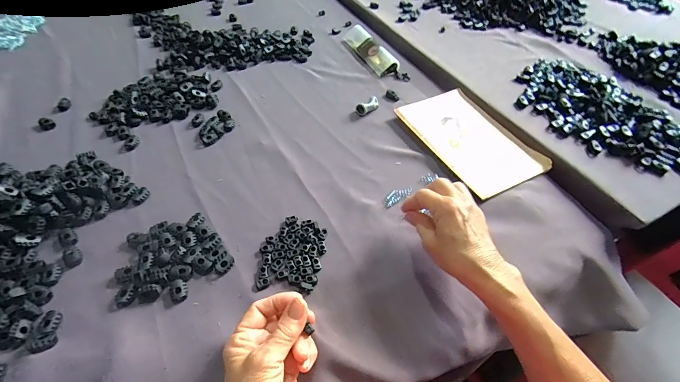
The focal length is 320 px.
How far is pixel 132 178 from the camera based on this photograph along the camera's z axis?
1.433ft

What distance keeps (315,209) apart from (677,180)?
0.51 metres

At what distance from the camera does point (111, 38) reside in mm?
669

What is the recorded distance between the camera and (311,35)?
0.71 meters

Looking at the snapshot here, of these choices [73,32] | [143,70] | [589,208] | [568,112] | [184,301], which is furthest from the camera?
[73,32]

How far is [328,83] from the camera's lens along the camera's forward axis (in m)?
0.61

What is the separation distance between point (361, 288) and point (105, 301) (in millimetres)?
267

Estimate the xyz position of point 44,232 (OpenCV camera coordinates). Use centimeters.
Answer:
(-33.7, 4.8, 37.0)

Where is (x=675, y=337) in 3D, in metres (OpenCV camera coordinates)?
(0.839, 0.366, 0.812)

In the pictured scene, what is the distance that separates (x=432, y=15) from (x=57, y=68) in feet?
2.58

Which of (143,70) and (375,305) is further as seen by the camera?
(143,70)

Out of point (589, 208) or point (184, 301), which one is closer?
point (184, 301)

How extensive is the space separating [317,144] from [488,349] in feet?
1.14

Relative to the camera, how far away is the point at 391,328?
1.082 feet

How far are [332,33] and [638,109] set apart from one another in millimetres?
584

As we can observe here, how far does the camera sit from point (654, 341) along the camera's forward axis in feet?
2.80

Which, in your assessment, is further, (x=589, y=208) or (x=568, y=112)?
(x=568, y=112)

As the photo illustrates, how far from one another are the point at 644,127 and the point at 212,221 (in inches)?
25.55

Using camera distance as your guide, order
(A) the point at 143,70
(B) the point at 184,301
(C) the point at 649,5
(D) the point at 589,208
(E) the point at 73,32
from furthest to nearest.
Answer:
1. (C) the point at 649,5
2. (E) the point at 73,32
3. (A) the point at 143,70
4. (D) the point at 589,208
5. (B) the point at 184,301

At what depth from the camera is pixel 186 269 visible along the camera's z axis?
355 millimetres

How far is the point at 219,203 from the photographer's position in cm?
42.1

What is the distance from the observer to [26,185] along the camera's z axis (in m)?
0.40

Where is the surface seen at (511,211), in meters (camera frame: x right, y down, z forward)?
(0.226, 0.027, 0.427)
